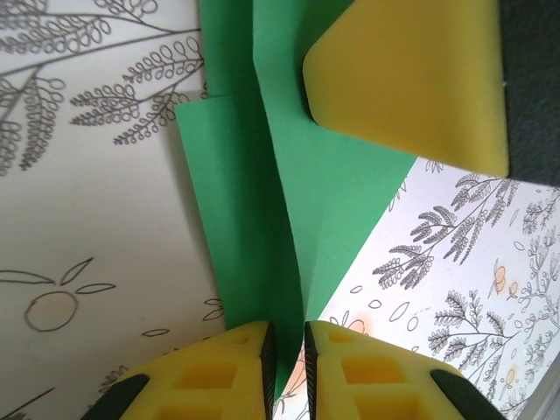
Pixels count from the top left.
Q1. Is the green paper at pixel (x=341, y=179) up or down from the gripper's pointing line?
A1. up

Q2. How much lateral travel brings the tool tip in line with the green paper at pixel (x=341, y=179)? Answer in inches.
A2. right by 0.6in

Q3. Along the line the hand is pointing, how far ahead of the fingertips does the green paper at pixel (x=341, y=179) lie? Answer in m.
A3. around 0.024m

